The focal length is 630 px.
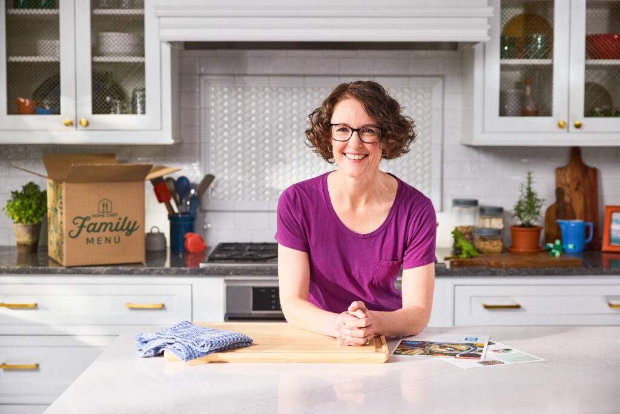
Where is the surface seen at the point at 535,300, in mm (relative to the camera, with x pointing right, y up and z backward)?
(998, -412, -2797)

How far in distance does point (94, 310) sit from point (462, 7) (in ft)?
6.79

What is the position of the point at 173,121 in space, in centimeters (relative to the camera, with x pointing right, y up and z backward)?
(-66, 41, -306)

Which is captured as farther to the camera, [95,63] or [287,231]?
[95,63]

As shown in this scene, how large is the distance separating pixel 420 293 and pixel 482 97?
5.25 feet

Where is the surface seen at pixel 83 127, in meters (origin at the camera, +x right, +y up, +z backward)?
(-1.07, 0.37, -2.98)

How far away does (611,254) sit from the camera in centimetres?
318

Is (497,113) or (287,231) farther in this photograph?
(497,113)

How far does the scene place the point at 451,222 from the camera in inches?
134

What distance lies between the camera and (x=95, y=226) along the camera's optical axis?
8.95 ft

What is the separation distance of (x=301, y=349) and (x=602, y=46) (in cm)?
236

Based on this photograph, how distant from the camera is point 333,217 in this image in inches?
70.7

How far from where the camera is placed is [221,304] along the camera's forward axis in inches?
108

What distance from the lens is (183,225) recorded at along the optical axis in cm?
322

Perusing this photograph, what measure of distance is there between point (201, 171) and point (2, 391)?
1.39 m

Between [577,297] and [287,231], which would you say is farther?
[577,297]

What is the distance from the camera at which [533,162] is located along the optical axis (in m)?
3.39

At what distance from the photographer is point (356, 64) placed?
3.32 meters

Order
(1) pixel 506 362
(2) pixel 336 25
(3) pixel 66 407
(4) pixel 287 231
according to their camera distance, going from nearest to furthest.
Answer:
(3) pixel 66 407
(1) pixel 506 362
(4) pixel 287 231
(2) pixel 336 25

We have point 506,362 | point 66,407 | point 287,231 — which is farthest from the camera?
point 287,231

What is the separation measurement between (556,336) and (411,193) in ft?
1.79

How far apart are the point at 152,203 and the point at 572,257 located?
211cm

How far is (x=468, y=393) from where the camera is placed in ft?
4.12
